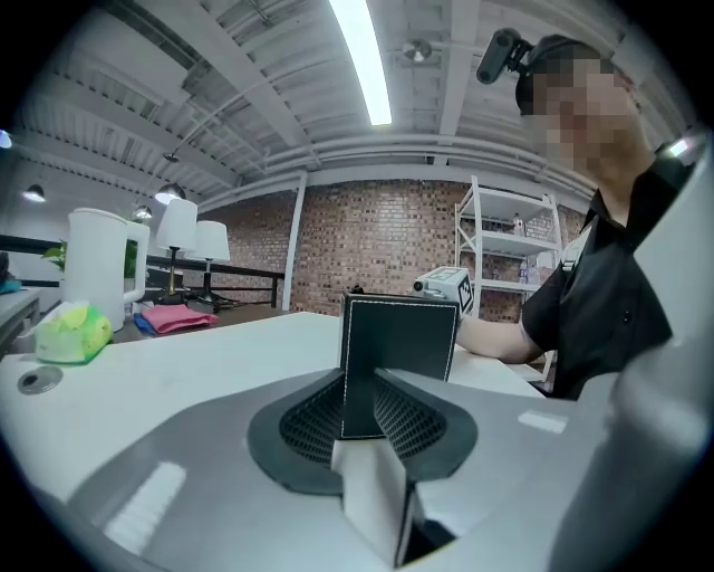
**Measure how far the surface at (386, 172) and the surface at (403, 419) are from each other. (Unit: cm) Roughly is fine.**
I'd say 252 centimeters.

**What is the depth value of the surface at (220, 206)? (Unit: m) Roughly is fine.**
Somewhere near 2.73 meters.

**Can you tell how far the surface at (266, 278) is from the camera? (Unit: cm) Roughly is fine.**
Roughly 235 centimeters from the viewpoint.

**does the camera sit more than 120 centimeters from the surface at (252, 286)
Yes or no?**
yes

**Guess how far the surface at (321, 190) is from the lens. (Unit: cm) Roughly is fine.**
It's 221 centimeters away.

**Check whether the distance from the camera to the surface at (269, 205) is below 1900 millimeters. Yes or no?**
no

